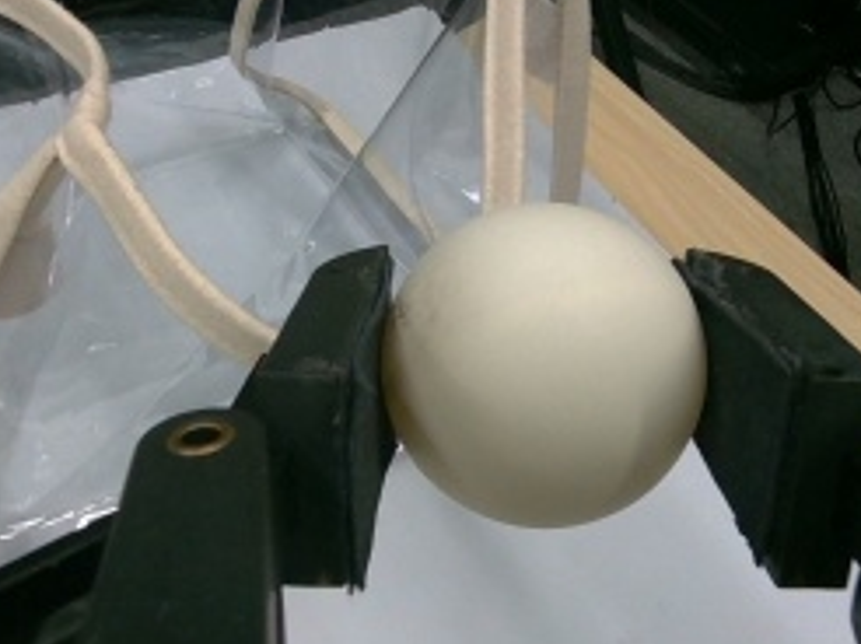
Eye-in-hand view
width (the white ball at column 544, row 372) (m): 0.04
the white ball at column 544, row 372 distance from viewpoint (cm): 8
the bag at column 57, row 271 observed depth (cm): 17
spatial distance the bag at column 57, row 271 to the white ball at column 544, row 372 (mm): 138
